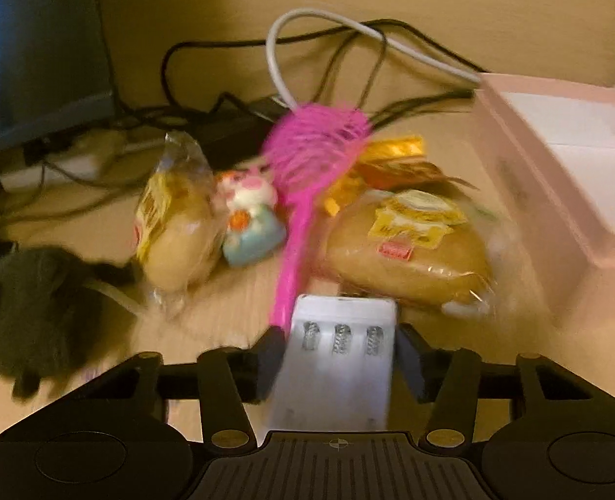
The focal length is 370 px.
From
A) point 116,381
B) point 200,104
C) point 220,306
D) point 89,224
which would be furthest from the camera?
point 200,104

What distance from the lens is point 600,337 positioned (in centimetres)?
14.6

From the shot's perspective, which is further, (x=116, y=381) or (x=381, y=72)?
(x=381, y=72)

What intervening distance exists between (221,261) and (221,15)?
232mm

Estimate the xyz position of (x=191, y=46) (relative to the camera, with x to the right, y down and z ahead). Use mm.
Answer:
(-118, -195, 306)

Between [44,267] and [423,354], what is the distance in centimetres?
16.9

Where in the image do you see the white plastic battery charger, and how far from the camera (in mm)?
(338,361), 133 mm

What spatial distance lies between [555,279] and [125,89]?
0.426 metres

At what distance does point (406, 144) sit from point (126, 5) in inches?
12.01

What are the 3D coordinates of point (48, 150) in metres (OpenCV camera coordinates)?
(-0.296, -0.107, 0.328)

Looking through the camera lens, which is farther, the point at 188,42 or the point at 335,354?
the point at 188,42

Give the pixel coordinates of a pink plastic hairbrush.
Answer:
(309, 166)

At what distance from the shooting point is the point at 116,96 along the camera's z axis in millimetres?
203

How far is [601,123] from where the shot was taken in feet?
0.807

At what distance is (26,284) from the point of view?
14.1 centimetres

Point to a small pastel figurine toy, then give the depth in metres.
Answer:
[250, 220], 0.206 metres

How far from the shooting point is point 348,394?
0.125 meters

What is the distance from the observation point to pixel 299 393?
12.8 centimetres

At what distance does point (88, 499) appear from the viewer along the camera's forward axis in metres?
0.040

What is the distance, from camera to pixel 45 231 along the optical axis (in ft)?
0.948
